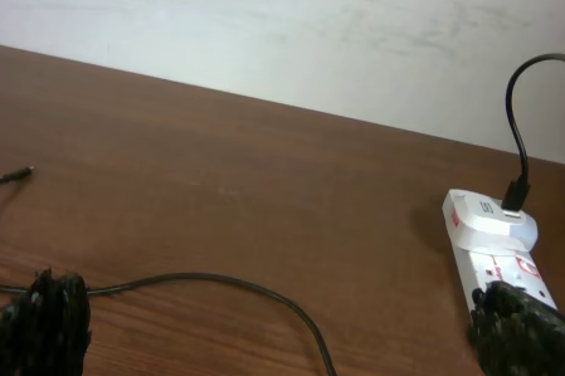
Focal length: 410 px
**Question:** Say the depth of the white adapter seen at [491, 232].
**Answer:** Along the camera's viewing axis, the white adapter seen at [491, 232] is 0.344 meters out.

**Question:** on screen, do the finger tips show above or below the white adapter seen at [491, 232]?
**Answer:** The finger tips appear below the white adapter seen at [491, 232] in the image.

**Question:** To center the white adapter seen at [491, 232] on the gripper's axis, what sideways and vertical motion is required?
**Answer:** To line the gripper up with the white adapter seen at [491, 232] in its own frame, it should move 0.170 meters right and 0.136 meters down.

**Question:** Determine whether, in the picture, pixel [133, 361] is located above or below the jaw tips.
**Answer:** Pixel [133, 361] appears below the jaw tips in the picture.

